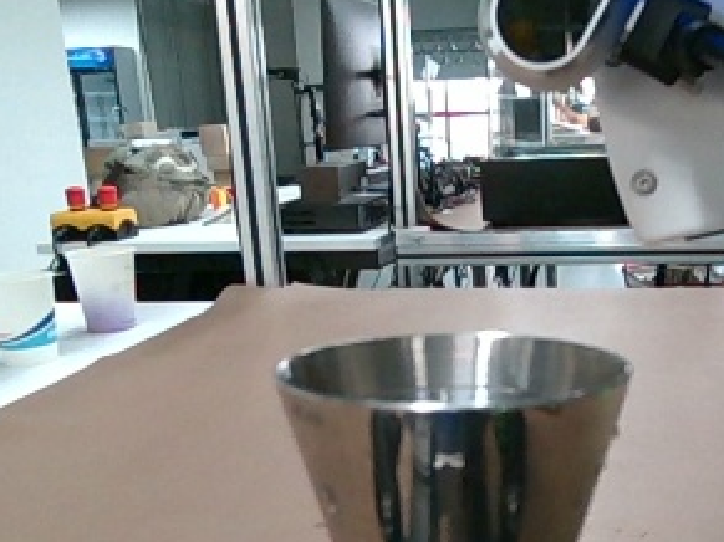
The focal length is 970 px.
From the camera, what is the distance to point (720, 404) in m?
0.670

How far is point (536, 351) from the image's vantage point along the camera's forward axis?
5.72 inches

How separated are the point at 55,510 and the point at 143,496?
48 millimetres

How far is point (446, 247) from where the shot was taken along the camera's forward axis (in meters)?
1.747

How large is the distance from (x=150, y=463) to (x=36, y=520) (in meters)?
0.094

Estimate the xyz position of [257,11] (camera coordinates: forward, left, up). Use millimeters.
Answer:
(1189, 114, 295)

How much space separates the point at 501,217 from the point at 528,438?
1.684 metres

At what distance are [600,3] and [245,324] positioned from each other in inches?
33.99

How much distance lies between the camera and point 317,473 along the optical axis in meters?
0.120

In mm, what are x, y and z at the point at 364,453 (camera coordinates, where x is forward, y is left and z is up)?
(113, 0, -21)

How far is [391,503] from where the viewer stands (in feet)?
0.370

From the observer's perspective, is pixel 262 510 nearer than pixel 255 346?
Yes

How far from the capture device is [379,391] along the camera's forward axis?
14.4cm

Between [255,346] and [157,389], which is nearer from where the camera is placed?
[157,389]

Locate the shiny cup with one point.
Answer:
(449,498)

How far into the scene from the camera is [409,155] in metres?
1.841

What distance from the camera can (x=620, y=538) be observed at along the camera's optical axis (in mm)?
468
